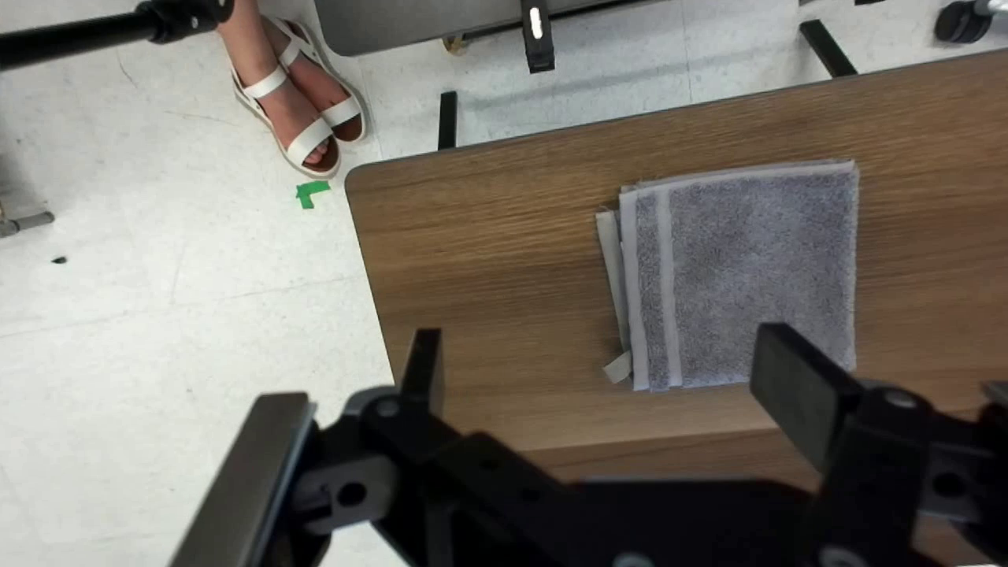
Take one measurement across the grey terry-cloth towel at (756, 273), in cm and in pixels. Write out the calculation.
Actual size ≈ 17.2 cm
Opposite edges: (626, 286), (854, 264)
Size in the image = √((854 - 626)² + (286 - 264)²) = 229 px
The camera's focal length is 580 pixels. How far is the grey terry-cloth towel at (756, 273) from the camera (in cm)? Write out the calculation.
Distance = focal length · actual size / size in the image = 580 · 17.2 / 229 = 43.6 cm
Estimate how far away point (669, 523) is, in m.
0.085
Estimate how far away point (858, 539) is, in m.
0.072
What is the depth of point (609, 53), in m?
1.093
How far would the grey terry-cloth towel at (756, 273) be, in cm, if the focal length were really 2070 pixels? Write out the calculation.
Distance = focal length · actual size / size in the image = 2070 · 17.2 / 229 = 155.5 cm
